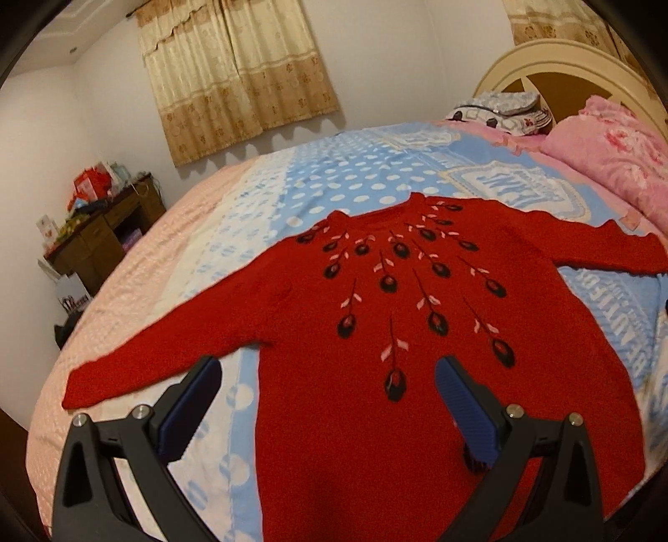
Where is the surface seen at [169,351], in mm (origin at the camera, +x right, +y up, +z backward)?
(-204, -88, -277)

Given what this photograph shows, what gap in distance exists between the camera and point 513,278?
225mm

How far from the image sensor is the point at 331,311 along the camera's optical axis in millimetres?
266

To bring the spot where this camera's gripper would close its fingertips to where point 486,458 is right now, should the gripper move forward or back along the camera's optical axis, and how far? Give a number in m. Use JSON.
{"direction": "back", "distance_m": 0.075}

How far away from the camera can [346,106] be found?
173.7cm

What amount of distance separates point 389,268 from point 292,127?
204.3cm

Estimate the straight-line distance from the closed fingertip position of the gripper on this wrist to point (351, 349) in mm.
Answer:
100

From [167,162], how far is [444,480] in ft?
8.716

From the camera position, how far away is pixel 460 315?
0.217 meters

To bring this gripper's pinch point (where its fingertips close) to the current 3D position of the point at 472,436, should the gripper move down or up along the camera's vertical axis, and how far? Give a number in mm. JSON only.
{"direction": "down", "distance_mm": 19}

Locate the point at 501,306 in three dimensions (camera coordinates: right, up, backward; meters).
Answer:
(0.173, -0.022, -0.208)

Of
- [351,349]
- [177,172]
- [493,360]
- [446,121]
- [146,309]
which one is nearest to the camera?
[493,360]

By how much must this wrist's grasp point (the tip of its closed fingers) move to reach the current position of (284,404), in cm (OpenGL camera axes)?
(-3.5, -6.8, -6.8)

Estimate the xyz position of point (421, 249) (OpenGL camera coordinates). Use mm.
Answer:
(120, 43, -304)

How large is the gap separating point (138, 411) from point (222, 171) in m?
1.428

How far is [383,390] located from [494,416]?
0.443ft

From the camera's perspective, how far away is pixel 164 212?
203.7 cm

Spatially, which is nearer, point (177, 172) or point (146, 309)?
point (146, 309)

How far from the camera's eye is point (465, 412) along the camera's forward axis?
0.076 metres

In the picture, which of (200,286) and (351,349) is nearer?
(351,349)

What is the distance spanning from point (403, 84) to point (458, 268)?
218.7 centimetres

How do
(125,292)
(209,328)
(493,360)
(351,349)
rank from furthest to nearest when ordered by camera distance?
(125,292), (209,328), (351,349), (493,360)

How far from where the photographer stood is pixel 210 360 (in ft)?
0.329

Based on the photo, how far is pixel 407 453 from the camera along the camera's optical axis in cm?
14.6

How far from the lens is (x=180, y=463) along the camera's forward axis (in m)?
0.171

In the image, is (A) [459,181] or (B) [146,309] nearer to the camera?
(B) [146,309]
